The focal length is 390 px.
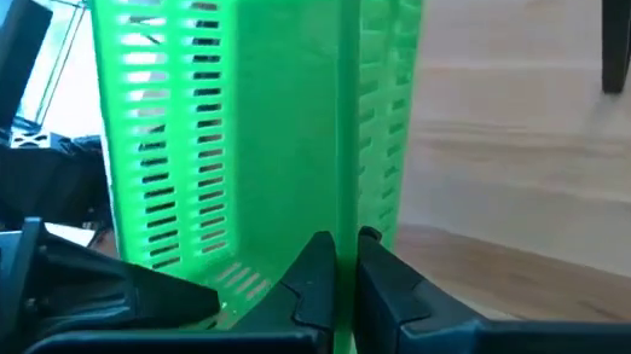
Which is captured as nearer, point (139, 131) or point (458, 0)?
point (139, 131)

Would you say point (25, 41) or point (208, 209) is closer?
point (208, 209)

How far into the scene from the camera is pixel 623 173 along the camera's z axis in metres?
0.25

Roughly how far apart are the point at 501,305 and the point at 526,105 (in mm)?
146

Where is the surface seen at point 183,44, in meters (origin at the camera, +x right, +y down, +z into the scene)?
(-0.066, -0.066, 0.194)

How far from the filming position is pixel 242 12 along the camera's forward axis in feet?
0.70

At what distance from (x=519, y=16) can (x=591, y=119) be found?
103mm

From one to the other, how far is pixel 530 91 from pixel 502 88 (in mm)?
20

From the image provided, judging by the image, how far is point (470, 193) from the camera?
0.985 feet

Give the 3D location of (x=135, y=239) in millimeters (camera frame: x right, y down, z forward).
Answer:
(-87, 30, 186)

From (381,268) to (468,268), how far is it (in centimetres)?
23.2

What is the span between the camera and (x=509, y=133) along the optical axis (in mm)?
297

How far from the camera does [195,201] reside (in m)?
0.21

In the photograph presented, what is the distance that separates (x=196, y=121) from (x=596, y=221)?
9.97 inches

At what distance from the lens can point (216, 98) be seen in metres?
0.22

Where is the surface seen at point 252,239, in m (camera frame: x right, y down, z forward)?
(-0.039, 0.038, 0.237)

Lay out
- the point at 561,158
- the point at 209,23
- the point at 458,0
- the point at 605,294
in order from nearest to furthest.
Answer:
1. the point at 209,23
2. the point at 605,294
3. the point at 561,158
4. the point at 458,0

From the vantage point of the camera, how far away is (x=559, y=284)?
255mm

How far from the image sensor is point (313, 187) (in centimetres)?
21.8

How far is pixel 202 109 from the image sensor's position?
8.29 inches

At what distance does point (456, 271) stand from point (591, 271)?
82 mm

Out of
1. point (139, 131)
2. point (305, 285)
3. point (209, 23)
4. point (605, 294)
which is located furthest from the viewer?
point (605, 294)

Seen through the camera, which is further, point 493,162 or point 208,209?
point 493,162
